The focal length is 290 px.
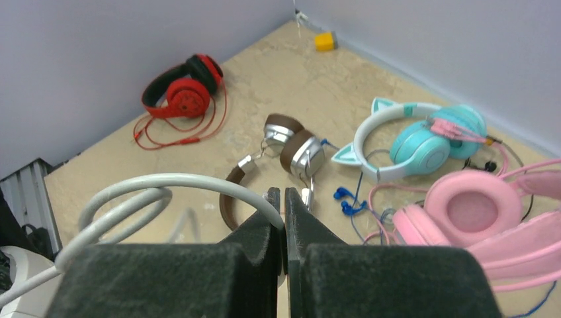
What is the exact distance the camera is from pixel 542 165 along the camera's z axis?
1.440 ft

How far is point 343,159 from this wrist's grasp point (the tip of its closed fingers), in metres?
0.331

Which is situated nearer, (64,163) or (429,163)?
(429,163)

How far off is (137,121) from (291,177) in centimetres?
40.3

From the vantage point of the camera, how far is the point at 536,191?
32.5 cm

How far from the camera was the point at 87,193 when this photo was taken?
0.569m

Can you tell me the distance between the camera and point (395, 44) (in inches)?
22.98

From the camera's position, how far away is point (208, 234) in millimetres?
474

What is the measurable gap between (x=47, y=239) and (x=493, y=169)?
30.28 inches

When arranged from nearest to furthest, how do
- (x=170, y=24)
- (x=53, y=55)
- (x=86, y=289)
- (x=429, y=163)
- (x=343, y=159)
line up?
(x=86, y=289)
(x=429, y=163)
(x=343, y=159)
(x=53, y=55)
(x=170, y=24)

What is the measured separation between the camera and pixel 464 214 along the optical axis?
0.371 metres

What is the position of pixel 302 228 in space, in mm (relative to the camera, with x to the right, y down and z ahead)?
(5, 20, 90)

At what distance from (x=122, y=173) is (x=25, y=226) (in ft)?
0.640

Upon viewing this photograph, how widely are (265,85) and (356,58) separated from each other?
214 mm

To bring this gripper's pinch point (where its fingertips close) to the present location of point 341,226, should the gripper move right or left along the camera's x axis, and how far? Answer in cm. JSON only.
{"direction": "right", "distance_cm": 8.7}

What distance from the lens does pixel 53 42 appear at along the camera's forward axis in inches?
20.95

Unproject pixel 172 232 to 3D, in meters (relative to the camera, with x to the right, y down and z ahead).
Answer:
(-0.189, 0.115, 0.477)

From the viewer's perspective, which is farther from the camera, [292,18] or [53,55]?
[292,18]

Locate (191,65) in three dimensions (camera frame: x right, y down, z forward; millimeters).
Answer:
(-199, -207, 602)

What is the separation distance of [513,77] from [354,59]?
0.301m

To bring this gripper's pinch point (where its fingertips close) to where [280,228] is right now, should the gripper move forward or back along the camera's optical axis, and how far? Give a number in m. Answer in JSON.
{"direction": "back", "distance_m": 0.055}

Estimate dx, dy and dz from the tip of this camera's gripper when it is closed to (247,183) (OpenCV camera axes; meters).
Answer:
(-0.068, 0.020, 0.363)

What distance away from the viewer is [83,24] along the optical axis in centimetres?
54.3

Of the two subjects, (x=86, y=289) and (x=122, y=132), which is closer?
(x=86, y=289)

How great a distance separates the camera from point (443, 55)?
510 millimetres

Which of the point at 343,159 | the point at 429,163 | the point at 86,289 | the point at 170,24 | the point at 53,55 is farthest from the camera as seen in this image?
the point at 170,24

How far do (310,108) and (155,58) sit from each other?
0.383m
